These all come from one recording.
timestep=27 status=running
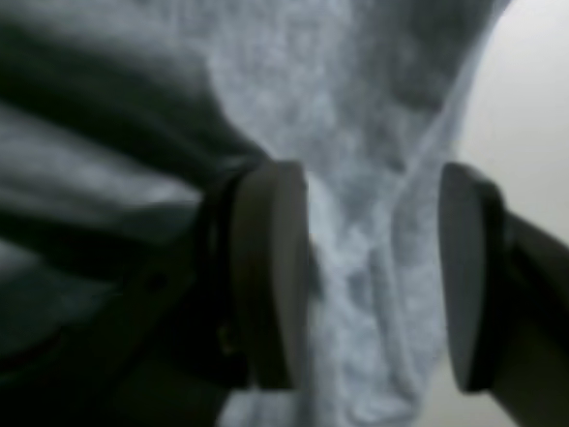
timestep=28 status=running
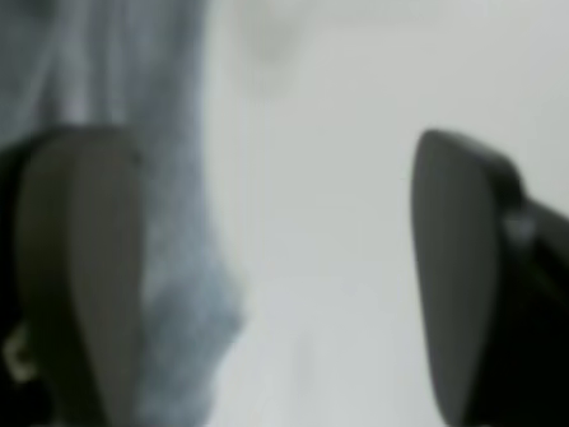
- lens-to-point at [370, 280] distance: 0.205 m
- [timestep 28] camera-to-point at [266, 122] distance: 0.194 m
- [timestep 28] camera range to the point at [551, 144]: 0.204 m
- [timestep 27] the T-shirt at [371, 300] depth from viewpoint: 0.162 m
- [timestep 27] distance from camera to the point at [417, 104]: 0.153 m
